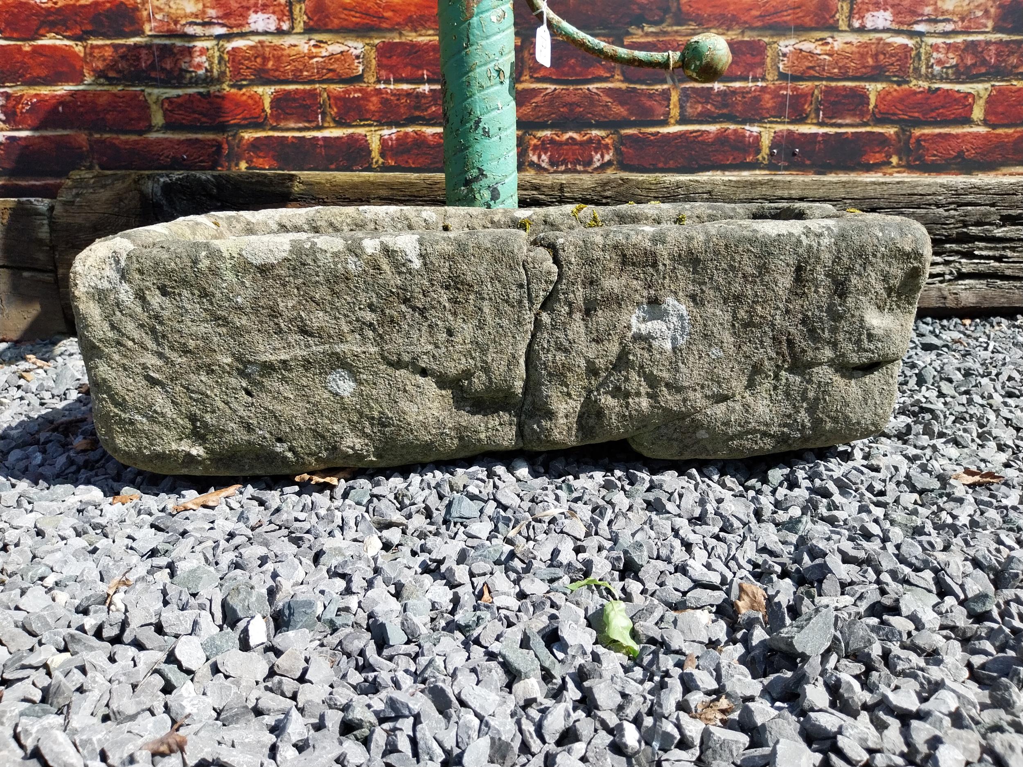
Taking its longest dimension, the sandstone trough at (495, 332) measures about thirty-five inches.
